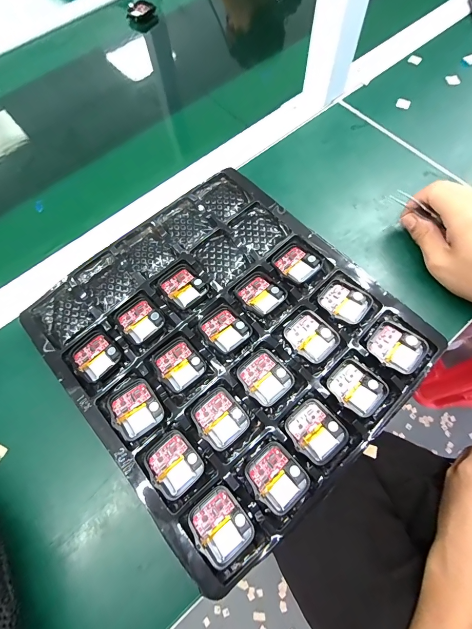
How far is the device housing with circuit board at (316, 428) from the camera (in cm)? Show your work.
Endpoints: (295, 409), (336, 454)
Actual span ~ 4.8 cm
Span in pixels = sqrt((336 - 295)**2 + (454 - 409)**2) = 61 px
Focal length ~ 300 px
Depth = focal length * actual span / span in pixels = 300 * 4.8 / 61 = 23.6 cm
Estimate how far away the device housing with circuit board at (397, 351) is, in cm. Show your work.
Endpoints: (371, 335), (422, 361)
Actual span ~ 4.9 cm
Span in pixels = sqrt((422 - 371)**2 + (361 - 335)**2) = 57 px
Depth = focal length * actual span / span in pixels = 300 * 4.9 / 57 = 25.8 cm
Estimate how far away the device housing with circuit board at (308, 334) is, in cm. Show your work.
Endpoints: (291, 321), (329, 355)
Actual span ~ 4.4 cm
Span in pixels = sqrt((329 - 291)**2 + (355 - 321)**2) = 51 px
Depth = focal length * actual span / span in pixels = 300 * 4.4 / 51 = 25.9 cm
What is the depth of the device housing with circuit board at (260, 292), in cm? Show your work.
Endpoints: (247, 280), (275, 309)
Actual span ~ 3.7 cm
Span in pixels = sqrt((275 - 247)**2 + (309 - 280)**2) = 40 px
Depth = focal length * actual span / span in pixels = 300 * 3.7 / 40 = 27.8 cm
